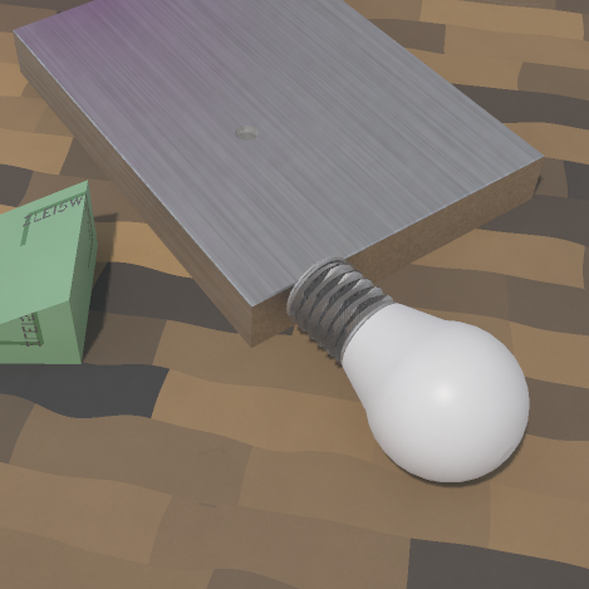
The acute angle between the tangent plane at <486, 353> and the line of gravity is 69 degrees.
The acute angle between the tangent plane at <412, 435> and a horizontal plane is 68 degrees.
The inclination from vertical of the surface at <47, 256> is 63 degrees.
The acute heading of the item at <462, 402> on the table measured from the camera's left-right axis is 48 degrees.
